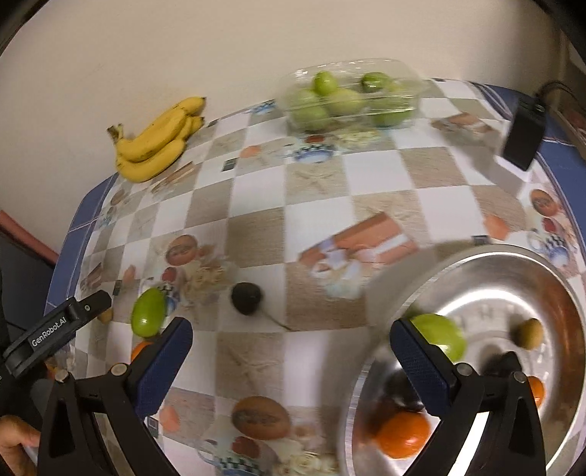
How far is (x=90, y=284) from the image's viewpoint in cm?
30.2

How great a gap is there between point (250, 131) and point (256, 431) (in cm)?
38.6

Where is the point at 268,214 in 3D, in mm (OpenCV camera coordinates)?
(-25, -25, 243)

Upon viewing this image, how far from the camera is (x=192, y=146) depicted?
381 mm

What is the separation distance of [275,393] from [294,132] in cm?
30.9

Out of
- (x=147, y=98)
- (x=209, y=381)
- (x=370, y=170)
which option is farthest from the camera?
(x=147, y=98)

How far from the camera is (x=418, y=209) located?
0.198 meters

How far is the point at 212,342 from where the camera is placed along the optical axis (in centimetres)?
19.4

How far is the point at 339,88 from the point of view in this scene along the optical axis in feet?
0.906

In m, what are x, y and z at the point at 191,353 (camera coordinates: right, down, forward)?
(-0.099, 0.111, 0.194)

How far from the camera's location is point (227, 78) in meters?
0.341

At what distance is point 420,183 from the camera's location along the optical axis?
0.212 metres

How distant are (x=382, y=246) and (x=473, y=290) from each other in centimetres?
8.9

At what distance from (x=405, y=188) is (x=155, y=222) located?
12.89 inches

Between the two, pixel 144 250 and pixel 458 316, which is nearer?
pixel 458 316

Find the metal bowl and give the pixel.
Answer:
(570, 297)

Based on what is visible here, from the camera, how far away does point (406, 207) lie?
20.3 cm

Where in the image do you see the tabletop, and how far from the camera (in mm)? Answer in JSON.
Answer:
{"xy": [253, 188], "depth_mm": 269}

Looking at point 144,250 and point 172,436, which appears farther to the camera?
point 144,250
